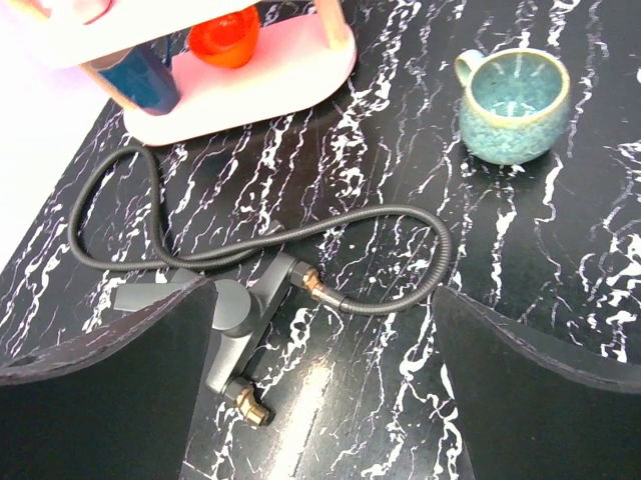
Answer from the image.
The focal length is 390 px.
Along where the gripper points, the separation between its tips and the teal mug at (515,104) is 331 mm.
The forward offset of the black hose from the gripper's fingertips along the gripper's pointing direction is 230 mm.
For alignment with the black hose, the direction of travel is left.
